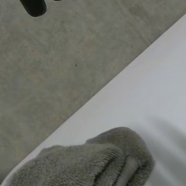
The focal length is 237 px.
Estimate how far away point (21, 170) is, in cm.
27.3
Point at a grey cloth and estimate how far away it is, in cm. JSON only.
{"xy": [86, 175], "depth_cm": 24.2}
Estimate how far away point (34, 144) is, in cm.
64.5
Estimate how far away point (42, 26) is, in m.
0.62
